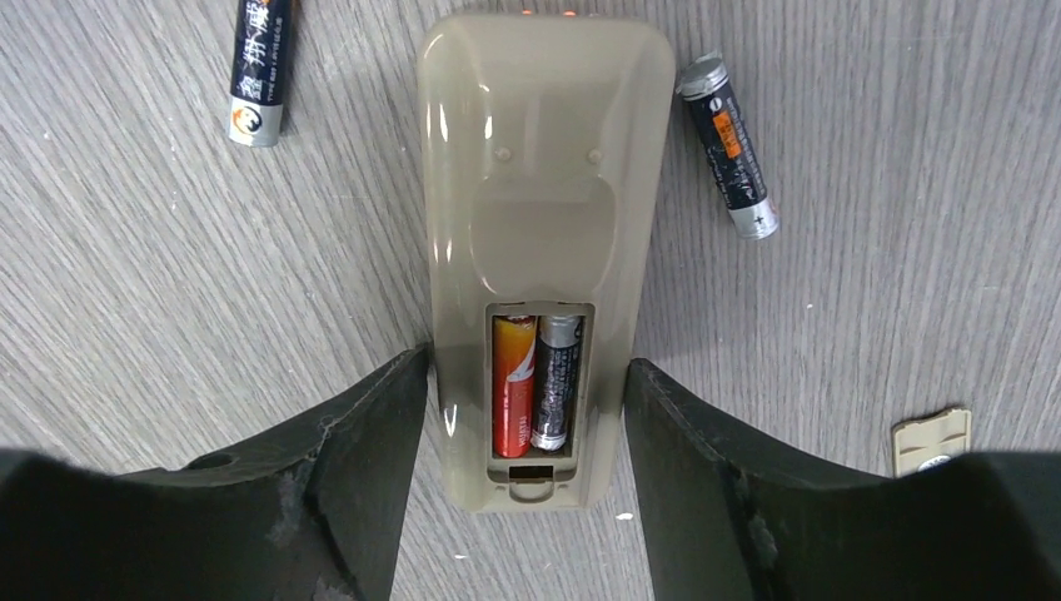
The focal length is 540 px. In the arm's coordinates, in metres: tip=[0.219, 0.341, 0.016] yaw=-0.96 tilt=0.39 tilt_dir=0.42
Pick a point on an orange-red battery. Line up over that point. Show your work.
Orange-red battery: pixel (513, 328)
Spot straight below the gripper: (522, 363)
Error right in the picture ≈ -0.003 m
Error up in the picture ≈ 0.022 m
Picture right, in the arm's axes = (cos(yaw), sin(yaw)) = (cos(-0.96), sin(-0.96)) = (0.574, -0.819)
Picture up, in the arm's axes = (-sin(yaw), cos(yaw)) = (0.819, 0.574)
Move = error right * picture right + error up * picture up = -0.003 * (0.574, -0.819) + 0.022 * (0.819, 0.574) = (0.016, 0.015) m
New position = tip + move = (0.219, 0.341) + (0.016, 0.015) = (0.235, 0.356) m
Length of the move = sqrt(0.016^2 + 0.015^2) = 0.022 m
Lined up before moving (within 0.02 m)? 0.022 >= 0.02, so no
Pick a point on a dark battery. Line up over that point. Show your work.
Dark battery: pixel (705, 88)
Spot straight below the gripper: (522, 363)
Error right in the picture ≈ 0.037 m
Error up in the picture ≈ 0.072 m
Picture right, in the arm's axes = (cos(yaw), sin(yaw)) = (cos(-0.96), sin(-0.96)) = (0.574, -0.819)
Picture up, in the arm's axes = (-sin(yaw), cos(yaw)) = (0.819, 0.574)
Move = error right * picture right + error up * picture up = 0.037 * (0.574, -0.819) + 0.072 * (0.819, 0.574) = (0.080, 0.011) m
New position = tip + move = (0.219, 0.341) + (0.080, 0.011) = (0.299, 0.352) m
Length of the move = sqrt(0.080^2 + 0.011^2) = 0.081 m
Lined up before moving (within 0.02 m)? 0.081 >= 0.02, so no
